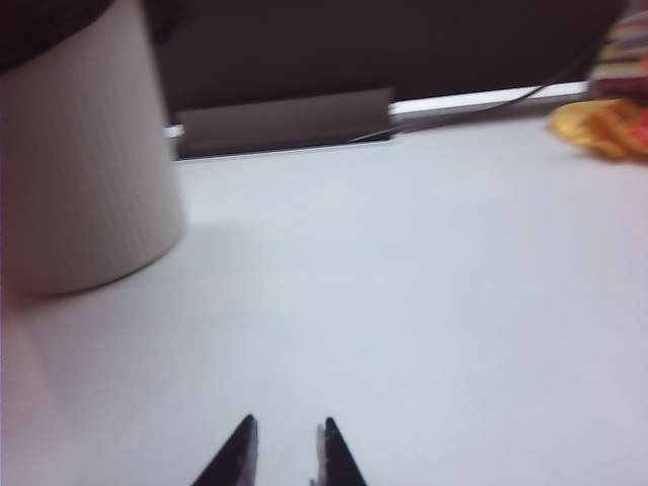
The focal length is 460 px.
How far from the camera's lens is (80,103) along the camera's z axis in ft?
1.187

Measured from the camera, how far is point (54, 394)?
0.326 metres

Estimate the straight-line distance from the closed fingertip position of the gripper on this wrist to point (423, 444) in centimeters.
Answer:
18.4

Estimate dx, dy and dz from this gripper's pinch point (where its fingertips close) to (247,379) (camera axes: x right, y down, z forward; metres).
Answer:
(-0.047, 0.056, 0.216)

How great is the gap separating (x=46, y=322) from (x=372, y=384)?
29.6cm

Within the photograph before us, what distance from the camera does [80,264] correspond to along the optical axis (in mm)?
421

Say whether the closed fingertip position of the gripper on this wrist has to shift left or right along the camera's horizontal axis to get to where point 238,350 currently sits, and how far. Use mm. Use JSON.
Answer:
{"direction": "left", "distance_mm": 58}

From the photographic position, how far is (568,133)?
23.35 inches

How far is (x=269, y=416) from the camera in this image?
0.284 meters

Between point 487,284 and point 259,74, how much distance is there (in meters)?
0.577

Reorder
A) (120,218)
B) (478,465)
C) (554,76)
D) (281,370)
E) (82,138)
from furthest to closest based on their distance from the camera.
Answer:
(554,76)
(120,218)
(82,138)
(281,370)
(478,465)

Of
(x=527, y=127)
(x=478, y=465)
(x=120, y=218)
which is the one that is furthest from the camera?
(x=527, y=127)

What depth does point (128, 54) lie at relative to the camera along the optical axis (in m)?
0.384

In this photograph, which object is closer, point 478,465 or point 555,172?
point 478,465

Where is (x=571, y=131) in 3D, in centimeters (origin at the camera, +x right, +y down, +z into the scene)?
(31.0, -14.1, 59.3)

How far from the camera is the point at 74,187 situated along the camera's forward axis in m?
0.386

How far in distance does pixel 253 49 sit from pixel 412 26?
0.846ft

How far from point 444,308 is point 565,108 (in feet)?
1.465

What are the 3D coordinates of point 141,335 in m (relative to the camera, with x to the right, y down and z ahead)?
(-0.151, 0.075, 0.370)

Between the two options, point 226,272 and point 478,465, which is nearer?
point 478,465

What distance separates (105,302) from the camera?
0.417 meters

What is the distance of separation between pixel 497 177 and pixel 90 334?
0.440 metres

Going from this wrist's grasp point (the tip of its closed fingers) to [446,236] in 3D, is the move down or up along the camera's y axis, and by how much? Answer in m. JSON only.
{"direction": "up", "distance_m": 0.042}

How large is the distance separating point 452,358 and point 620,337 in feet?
0.354

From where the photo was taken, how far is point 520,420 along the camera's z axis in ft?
0.844

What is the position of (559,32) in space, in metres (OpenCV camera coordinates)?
(0.348, -0.316, 0.700)

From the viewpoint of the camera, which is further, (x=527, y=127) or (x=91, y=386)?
(x=527, y=127)
